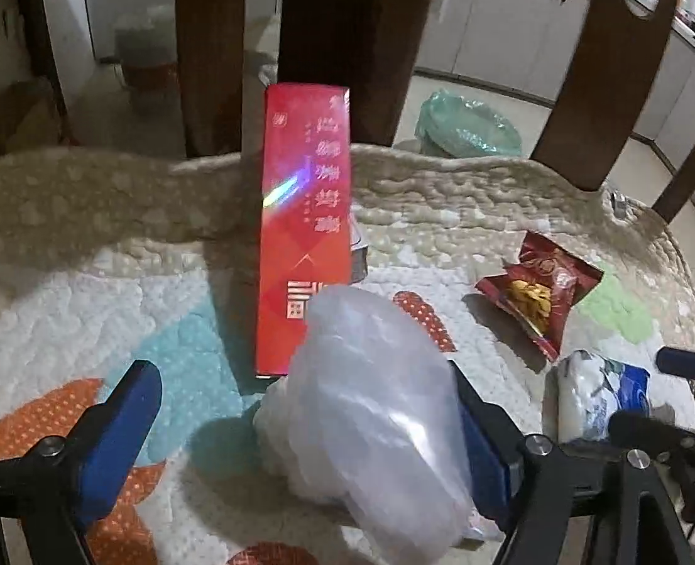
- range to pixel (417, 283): 23.4 cm
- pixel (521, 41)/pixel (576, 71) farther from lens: pixel (521, 41)
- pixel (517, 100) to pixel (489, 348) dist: 165.8 cm
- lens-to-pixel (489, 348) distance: 21.6 cm
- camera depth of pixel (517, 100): 147.2 cm
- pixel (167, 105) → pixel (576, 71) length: 108.7 cm
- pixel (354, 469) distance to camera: 8.4 cm
